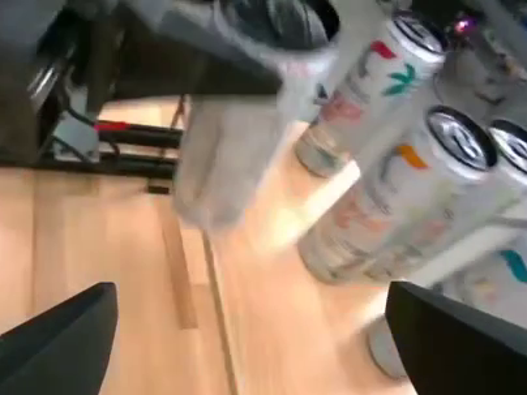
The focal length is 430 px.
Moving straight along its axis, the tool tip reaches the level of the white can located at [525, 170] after 17.0 centimetres.
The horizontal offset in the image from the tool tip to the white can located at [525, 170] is 18.3 centimetres to the right.
